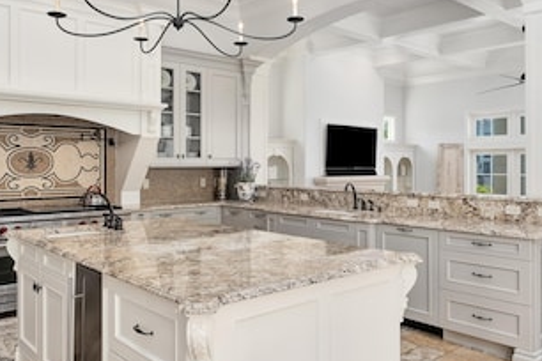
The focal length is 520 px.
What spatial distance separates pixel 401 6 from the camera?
6266 mm

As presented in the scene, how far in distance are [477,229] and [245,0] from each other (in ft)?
12.4

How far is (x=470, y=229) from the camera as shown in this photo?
3656mm

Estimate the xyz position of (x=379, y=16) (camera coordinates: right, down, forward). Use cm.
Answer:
(145, -217, 676)

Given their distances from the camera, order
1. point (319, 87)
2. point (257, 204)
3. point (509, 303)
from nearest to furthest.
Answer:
point (509, 303) < point (257, 204) < point (319, 87)

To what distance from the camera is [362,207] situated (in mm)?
4969

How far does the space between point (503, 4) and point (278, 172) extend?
3.81 meters

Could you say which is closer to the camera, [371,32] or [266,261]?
[266,261]

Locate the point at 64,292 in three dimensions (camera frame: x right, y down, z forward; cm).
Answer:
(-102, 56, 263)

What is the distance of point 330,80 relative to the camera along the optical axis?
7950 mm

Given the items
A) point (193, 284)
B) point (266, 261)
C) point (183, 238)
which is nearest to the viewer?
point (193, 284)

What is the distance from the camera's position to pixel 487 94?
8.69 meters

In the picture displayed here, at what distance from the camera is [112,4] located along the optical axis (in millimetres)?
4745

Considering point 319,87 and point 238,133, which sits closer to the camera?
point 238,133

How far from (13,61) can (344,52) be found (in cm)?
506

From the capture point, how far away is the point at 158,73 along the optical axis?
5161 mm

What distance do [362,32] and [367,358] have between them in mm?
5250

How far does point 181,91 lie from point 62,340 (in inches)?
140

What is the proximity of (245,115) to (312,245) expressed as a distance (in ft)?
12.8

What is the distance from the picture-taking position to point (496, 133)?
8.68 metres

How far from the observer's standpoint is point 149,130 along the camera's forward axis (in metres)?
5.14

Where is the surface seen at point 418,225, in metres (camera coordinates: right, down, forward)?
(1.14, 0.34, 3.94)

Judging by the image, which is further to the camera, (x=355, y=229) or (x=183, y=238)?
(x=355, y=229)
